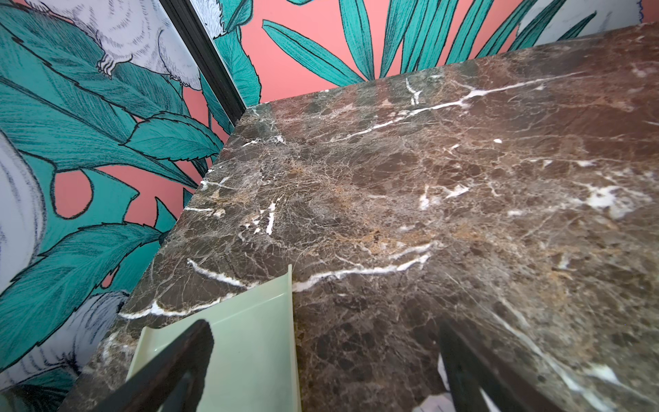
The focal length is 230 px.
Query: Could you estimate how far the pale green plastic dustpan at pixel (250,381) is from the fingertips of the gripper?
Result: ~9.8 centimeters
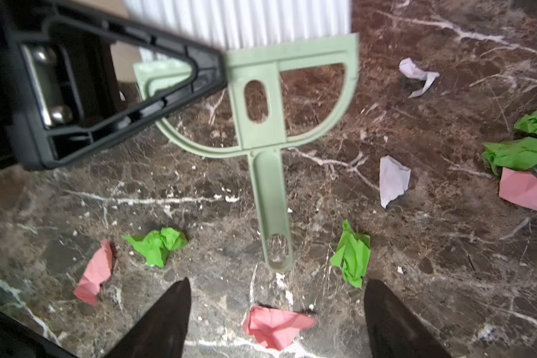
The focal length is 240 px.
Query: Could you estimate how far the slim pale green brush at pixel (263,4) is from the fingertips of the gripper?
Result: ~11.8 centimeters
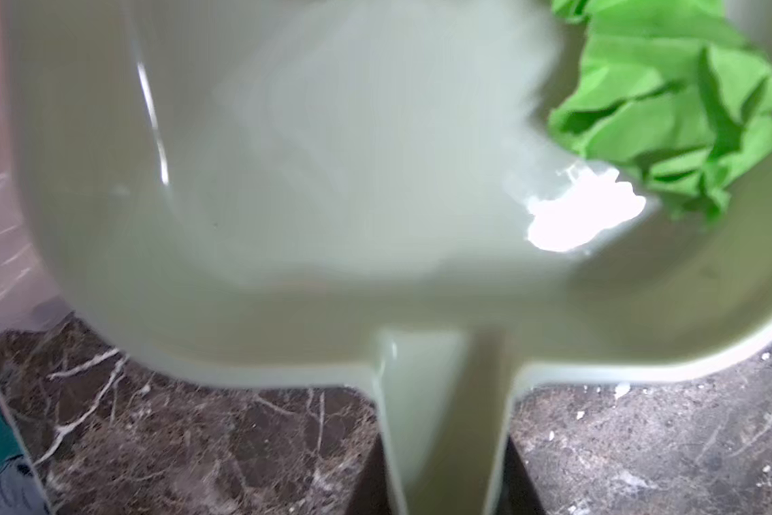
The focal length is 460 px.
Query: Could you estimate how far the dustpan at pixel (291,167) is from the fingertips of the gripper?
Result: ~6.4 centimeters
